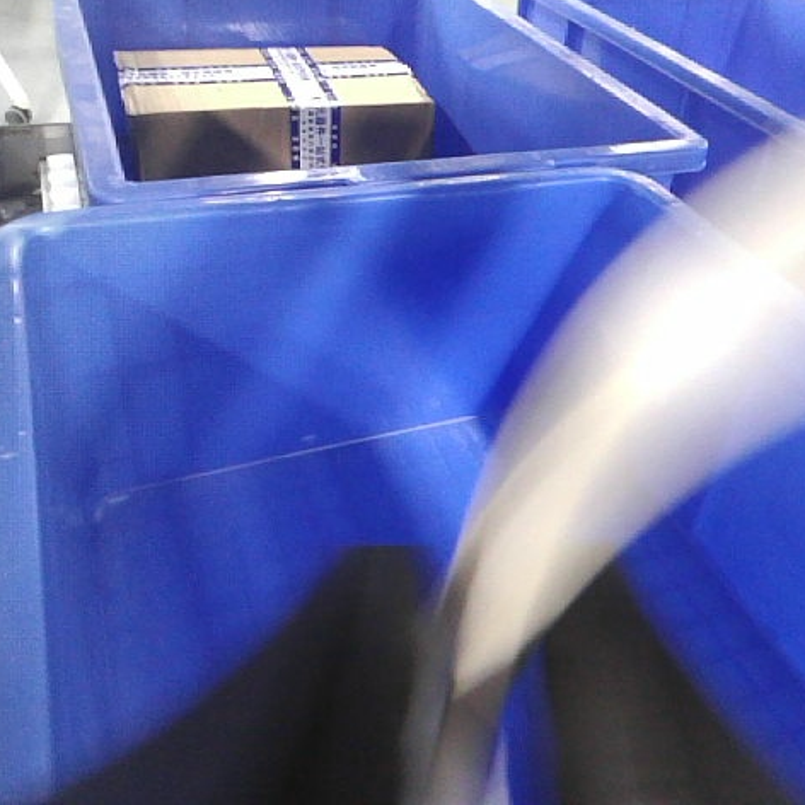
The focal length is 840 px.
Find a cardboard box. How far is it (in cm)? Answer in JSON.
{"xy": [287, 106], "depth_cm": 69.4}
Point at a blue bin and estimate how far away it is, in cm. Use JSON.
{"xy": [522, 106], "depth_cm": 69.2}
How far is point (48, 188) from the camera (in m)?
0.727
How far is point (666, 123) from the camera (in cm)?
56.3
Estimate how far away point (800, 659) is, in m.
0.406
